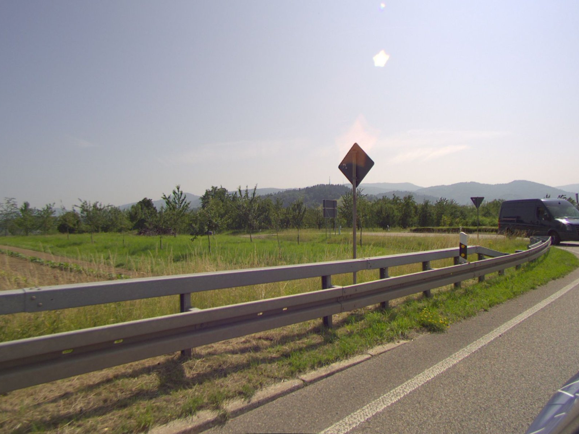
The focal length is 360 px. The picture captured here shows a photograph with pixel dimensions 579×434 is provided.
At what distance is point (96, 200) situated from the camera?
33.8 metres

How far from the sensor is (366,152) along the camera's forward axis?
6.60 meters

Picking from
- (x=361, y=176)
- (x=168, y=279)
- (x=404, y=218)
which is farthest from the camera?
(x=404, y=218)

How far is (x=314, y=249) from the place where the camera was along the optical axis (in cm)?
2416

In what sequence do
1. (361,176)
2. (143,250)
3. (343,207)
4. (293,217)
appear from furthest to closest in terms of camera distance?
1. (343,207)
2. (293,217)
3. (143,250)
4. (361,176)

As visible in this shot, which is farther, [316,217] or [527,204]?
[316,217]

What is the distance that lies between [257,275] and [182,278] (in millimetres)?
3261

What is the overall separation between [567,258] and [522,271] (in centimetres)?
381

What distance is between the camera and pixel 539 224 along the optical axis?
21.0 m

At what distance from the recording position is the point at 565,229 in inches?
765

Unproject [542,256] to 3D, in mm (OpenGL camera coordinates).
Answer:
(8435, -1276, -12190)

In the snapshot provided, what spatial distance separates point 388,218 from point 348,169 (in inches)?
1968

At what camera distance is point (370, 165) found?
6.55m

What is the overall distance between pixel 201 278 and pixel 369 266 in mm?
7868

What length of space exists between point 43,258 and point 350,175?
2364cm

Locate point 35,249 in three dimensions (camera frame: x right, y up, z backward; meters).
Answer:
(-21.05, -2.54, -29.24)

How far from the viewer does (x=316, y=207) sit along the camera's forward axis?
2866 inches

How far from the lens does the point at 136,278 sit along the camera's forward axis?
592 inches

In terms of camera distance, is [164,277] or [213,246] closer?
[164,277]

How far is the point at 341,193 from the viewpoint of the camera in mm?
68957

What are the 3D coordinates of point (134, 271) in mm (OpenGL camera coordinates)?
(-7731, -2626, -17721)

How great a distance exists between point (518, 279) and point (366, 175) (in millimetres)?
4505

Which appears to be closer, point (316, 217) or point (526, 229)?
point (526, 229)
